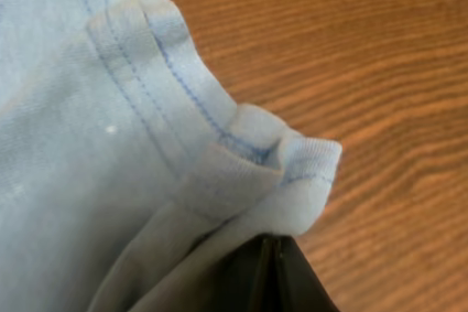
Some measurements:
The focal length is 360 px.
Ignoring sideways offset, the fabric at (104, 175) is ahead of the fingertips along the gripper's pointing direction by 0.01 m.
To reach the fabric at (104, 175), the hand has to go left.
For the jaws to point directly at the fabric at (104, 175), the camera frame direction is up.
